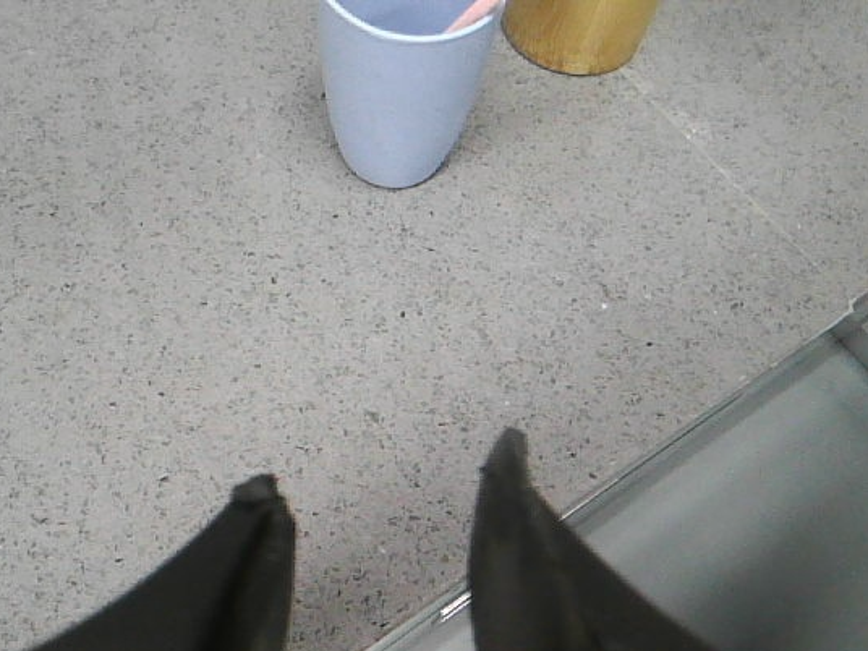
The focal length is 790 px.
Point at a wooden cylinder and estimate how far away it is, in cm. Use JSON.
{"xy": [570, 36], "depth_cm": 42.2}
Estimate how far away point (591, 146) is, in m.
0.42
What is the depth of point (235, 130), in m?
0.41
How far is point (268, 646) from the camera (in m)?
0.10
